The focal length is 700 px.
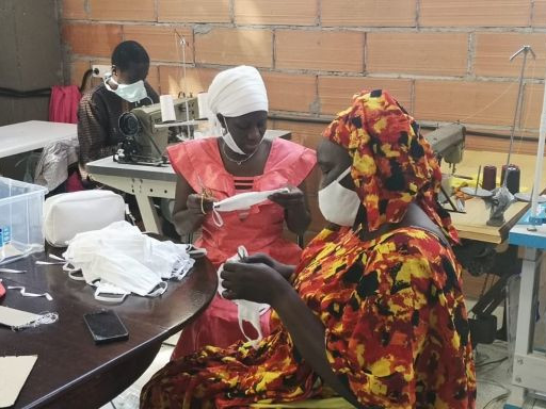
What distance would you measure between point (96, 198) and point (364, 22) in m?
2.05

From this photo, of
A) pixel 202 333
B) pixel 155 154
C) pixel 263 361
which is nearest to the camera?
pixel 263 361

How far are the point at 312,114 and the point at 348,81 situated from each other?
283 millimetres

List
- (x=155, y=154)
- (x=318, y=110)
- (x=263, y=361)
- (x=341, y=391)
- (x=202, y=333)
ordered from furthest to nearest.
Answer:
(x=318, y=110) > (x=155, y=154) > (x=202, y=333) > (x=263, y=361) > (x=341, y=391)

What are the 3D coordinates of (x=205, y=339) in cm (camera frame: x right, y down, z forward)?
(-21, 42, 214)

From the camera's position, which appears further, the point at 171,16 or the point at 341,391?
the point at 171,16

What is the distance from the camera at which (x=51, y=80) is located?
191 inches

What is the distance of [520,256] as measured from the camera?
2841mm

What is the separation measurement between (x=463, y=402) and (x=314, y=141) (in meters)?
2.62

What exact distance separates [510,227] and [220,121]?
1053 mm

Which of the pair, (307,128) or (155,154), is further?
(307,128)

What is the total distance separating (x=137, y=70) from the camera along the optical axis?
389 cm

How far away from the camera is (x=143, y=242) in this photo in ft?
6.18

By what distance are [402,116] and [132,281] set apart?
0.81m

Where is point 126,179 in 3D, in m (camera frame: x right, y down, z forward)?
(-0.67, -0.11, 3.19)

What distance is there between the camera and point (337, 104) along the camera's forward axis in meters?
3.82

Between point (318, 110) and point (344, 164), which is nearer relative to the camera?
point (344, 164)

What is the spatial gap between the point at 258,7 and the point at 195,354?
8.42 feet

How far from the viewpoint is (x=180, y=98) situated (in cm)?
347

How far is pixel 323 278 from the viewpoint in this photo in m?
1.57

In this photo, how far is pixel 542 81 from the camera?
3270mm

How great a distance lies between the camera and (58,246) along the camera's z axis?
2.08 meters

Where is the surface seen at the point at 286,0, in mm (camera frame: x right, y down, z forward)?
(73, -1124, 3834)
